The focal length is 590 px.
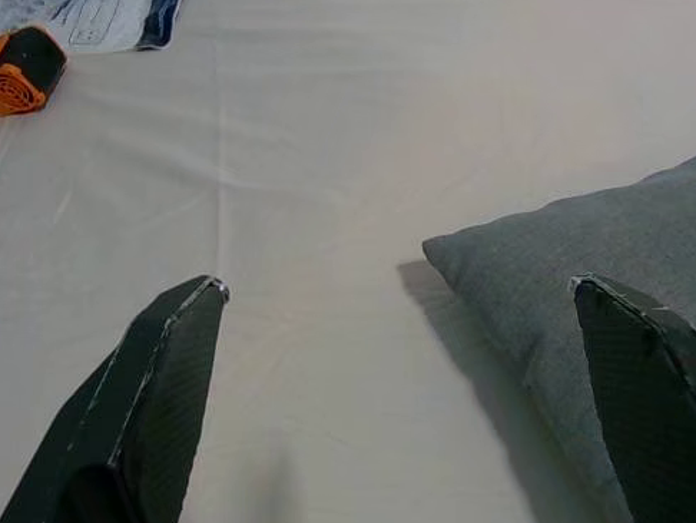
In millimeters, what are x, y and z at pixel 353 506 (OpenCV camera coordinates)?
(3, 145, 353)

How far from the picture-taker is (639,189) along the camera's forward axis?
1.160 feet

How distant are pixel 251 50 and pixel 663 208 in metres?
0.49

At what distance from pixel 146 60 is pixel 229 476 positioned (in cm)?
50.6

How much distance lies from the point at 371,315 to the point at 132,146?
1.055 feet

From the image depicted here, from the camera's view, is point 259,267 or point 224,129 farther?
point 224,129

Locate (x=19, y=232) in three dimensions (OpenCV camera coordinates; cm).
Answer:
(-29.7, -2.6, 53.0)

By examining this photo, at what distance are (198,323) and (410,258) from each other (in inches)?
14.34

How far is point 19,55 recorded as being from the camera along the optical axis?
622mm

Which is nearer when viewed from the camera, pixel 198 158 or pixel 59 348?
pixel 59 348

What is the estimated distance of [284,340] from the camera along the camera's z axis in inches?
16.76

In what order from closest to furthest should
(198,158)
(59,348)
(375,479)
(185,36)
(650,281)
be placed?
(650,281) < (375,479) < (59,348) < (198,158) < (185,36)

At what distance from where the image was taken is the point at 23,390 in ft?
1.41

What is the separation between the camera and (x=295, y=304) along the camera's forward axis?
44.3 centimetres

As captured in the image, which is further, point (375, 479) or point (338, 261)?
point (338, 261)

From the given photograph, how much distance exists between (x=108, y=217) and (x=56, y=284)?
7.6 cm

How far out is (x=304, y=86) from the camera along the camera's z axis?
0.61 meters

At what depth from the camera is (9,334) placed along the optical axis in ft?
1.51

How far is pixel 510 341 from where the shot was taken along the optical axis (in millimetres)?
327

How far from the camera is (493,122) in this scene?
542 millimetres

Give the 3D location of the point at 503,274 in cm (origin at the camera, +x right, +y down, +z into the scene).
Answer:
(9.0, 0.7, 33.6)

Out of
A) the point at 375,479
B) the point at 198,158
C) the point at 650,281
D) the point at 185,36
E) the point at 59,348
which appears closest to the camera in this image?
the point at 650,281

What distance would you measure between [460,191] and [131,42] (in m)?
0.47
